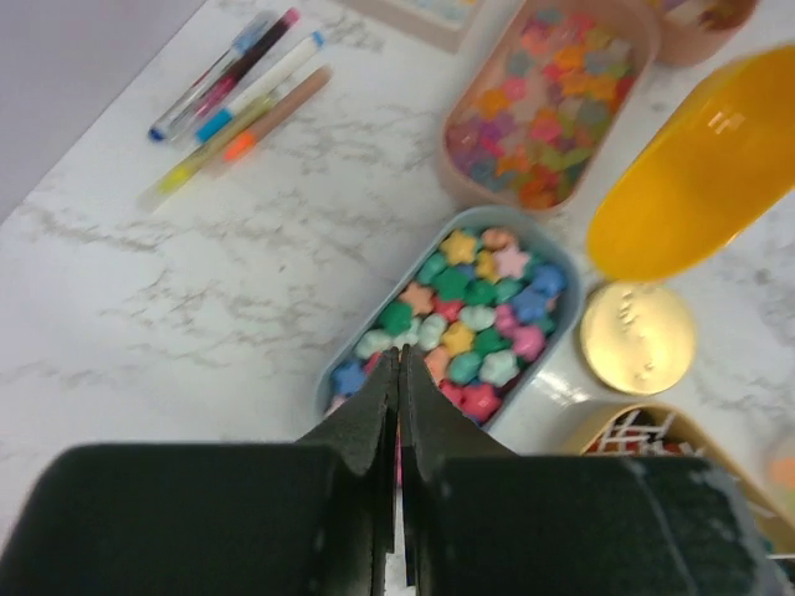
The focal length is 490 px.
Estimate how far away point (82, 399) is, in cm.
32.1
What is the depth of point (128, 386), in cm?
32.4
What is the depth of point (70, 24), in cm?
30.4
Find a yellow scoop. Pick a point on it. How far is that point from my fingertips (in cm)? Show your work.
Where the fingertips would meet: pixel (398, 360), depth ≈ 14.9 cm
Yellow scoop: pixel (716, 168), depth ≈ 22.3 cm
Forward = object depth - fingertip depth = 22.3 - 14.9 = 7.4 cm
Right of the fingertips ≈ 14.6 cm
Down from the fingertips ≈ -7.9 cm
Distance = √(forward² + right² + down²) = √(7.4² + 14.6² + (-7.9)²) = 18.2 cm
